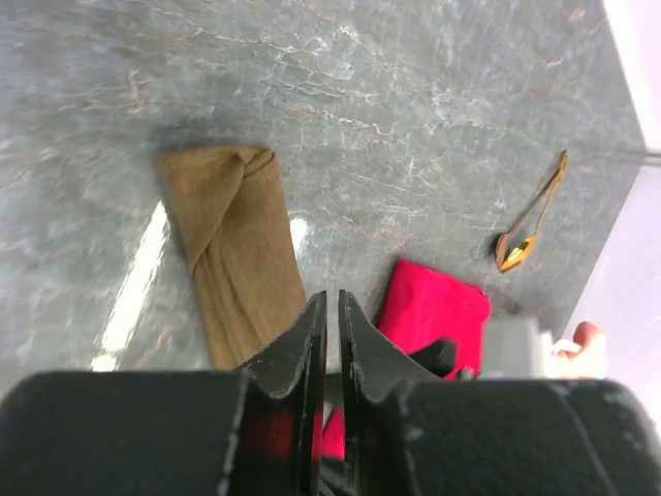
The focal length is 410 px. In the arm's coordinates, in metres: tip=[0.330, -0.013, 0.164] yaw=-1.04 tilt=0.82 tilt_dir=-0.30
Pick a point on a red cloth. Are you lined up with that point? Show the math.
Red cloth: pixel (430, 305)
Going straight down, the gripper lands at: (198, 219)
Gap right in the image ≈ 0.236 m
Gap up in the image ≈ -0.141 m
Image right, in the arm's axes = (cos(yaw), sin(yaw)) = (cos(-1.04), sin(-1.04)) = (0.506, -0.862)
Image up, in the arm's axes = (-sin(yaw), cos(yaw)) = (0.862, 0.506)
Move = gap right * image right + gap up * image up = 0.236 * (0.506, -0.862) + (-0.141) * (0.862, 0.506) = (-0.002, -0.275) m
Target = tip + move = (0.330, -0.013) + (-0.002, -0.275) = (0.328, -0.288) m
Length of the move = sqrt((-0.002)^2 + (-0.275)^2) = 0.275 m
Lined up (within 0.02 m)? 0.275 >= 0.02, so no
